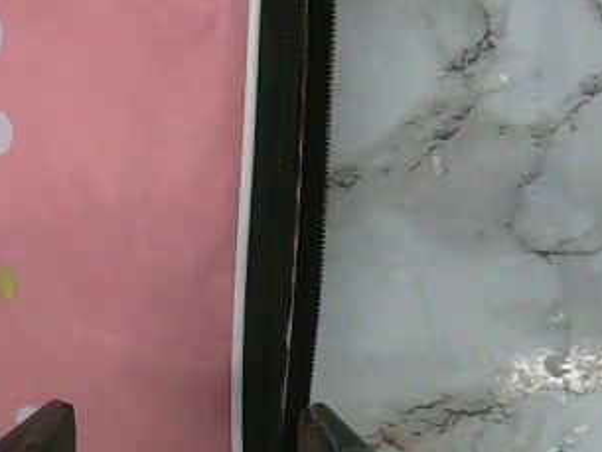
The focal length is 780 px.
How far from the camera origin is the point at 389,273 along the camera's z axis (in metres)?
0.232

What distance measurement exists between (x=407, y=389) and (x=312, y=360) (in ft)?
0.114

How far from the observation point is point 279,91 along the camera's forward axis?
177 mm

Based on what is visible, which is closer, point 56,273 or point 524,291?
point 56,273

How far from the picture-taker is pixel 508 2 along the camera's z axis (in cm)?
22.6

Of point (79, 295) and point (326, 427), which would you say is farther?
point (79, 295)

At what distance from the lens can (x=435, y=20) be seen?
227mm

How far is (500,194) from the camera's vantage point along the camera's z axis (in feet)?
0.752

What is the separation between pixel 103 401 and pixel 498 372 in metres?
0.116

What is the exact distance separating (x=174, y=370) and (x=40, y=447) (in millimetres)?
76

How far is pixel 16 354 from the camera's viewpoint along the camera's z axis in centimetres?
19.8

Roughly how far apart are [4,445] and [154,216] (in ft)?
0.270

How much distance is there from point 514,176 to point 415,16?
2.07 inches

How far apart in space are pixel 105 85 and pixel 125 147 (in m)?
0.015

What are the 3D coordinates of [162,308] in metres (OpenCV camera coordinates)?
(-0.034, 0.020, 0.187)

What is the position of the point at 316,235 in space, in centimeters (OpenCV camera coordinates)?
(0.4, 0.3, 21.0)

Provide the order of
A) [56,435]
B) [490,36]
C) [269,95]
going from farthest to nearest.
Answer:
1. [490,36]
2. [269,95]
3. [56,435]

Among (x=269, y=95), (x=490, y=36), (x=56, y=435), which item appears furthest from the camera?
(x=490, y=36)

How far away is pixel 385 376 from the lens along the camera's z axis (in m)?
0.234

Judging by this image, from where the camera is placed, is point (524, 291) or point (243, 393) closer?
point (243, 393)

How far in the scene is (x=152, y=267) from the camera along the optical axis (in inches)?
7.34

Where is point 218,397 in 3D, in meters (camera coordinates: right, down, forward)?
(-0.020, 0.042, 0.186)

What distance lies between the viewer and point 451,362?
233 millimetres
